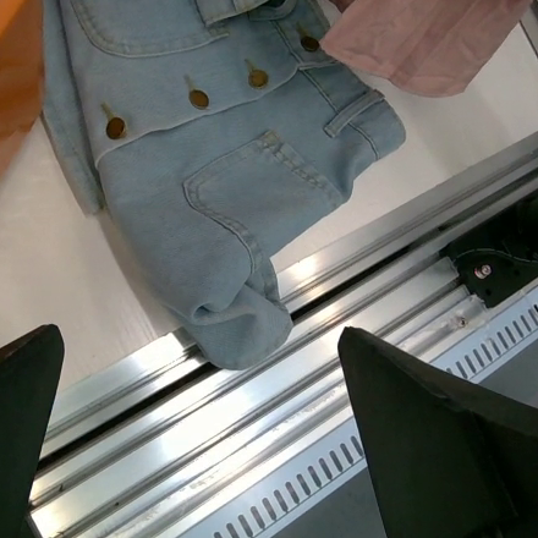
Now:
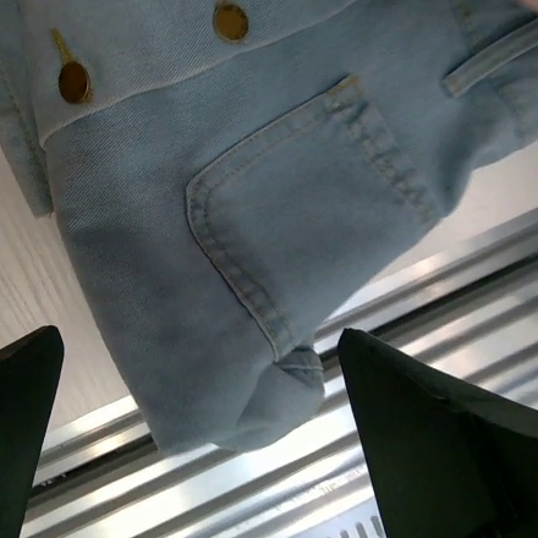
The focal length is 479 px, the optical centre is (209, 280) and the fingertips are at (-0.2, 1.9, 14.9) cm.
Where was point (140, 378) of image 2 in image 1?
[170, 272]
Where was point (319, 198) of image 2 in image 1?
[264, 188]
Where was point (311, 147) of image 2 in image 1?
[254, 166]
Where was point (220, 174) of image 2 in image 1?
[203, 177]
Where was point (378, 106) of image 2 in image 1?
[290, 144]
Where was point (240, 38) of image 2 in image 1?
[205, 107]
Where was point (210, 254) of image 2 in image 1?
[203, 212]
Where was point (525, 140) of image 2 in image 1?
[379, 153]
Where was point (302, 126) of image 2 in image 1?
[247, 156]
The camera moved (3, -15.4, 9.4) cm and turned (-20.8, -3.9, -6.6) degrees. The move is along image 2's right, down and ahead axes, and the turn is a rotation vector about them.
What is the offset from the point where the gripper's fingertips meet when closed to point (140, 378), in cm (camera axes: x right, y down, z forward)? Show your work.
In image 1: (170, 272)
Lens distortion: small
With the camera's turn undone = (170, 272) rotated by (20.8, 3.9, 6.6) degrees = (213, 87)
Disparity in y = 87 - 378 = -291 px
Pixels from centre = 87 - 280 = -193 px
Depth = (focal length × move down - pixels from centre × move ahead) / disparity = (479 × (-15.4) - (-193) × 9.4) / (-291) = (-7376.6 - (-1814.2)) / (-291) = -5562.4 / (-291) = 19.1 cm
Right of the camera = (x - centre x) × depth / focal length = (140 - 209) × 19.1 / 479 = -2.8 cm
Down from the camera = (y - centre y) × depth / focal length = (378 - 280) × 19.1 / 479 = 3.9 cm
From the fingertips = (right, down, depth) - fingertips = (-2.8, 3.9, 19.1) - (-0.2, 1.9, 14.9) = (-2.6, 2.0, 4.2) cm
If I closed now, would that point be between the fingertips? no
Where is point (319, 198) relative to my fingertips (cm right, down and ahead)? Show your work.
In image 1: (264, 188)
Lens distortion: small
With the camera's turn undone = (264, 188) rotated by (20.8, 3.9, 6.6) degrees = (332, -7)
Disparity in y = -7 - 198 = -205 px
Pixels from centre = -7 - 280 = -287 px
Depth = (focal length × move down - pixels from centre × move ahead) / disparity = (479 × (-15.4) - (-287) × 9.4) / (-205) = (-7376.6 - (-2697.8)) / (-205) = -4678.8 / (-205) = 22.8 cm
Right of the camera = (x - centre x) × depth / focal length = (319 - 209) × 22.8 / 479 = 5.2 cm
Down from the camera = (y - centre y) × depth / focal length = (198 - 280) × 22.8 / 479 = -3.9 cm
From the fingertips = (right, down, depth) - fingertips = (5.2, -3.9, 22.8) - (-0.2, 1.9, 14.9) = (5.4, -5.8, 7.9) cm
If I closed now, would that point be between the fingertips? no
